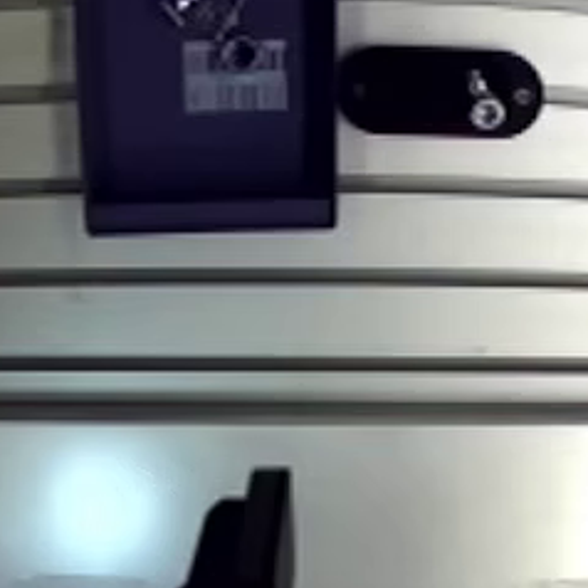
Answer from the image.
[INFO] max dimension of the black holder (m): 0.102
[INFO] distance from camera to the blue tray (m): 0.471
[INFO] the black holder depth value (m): 0.455
